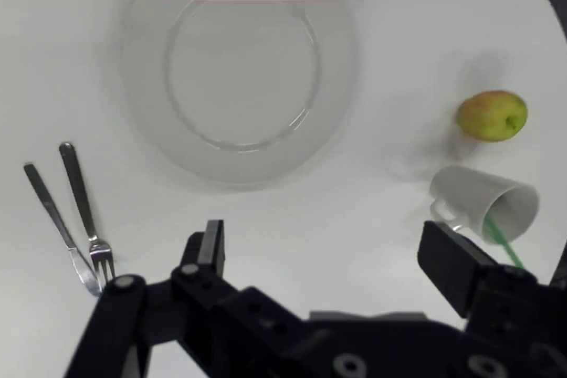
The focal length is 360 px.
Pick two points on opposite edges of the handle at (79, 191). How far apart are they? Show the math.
Real span ≈ 12.2 cm
Edge pixels: (64, 142), (95, 239)
Span in the image = sqrt((95 - 64)^2 + (239 - 142)^2) = 102 px
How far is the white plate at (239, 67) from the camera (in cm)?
41.3
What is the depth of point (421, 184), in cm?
53.4
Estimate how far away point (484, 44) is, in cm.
46.9
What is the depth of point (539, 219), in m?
0.626
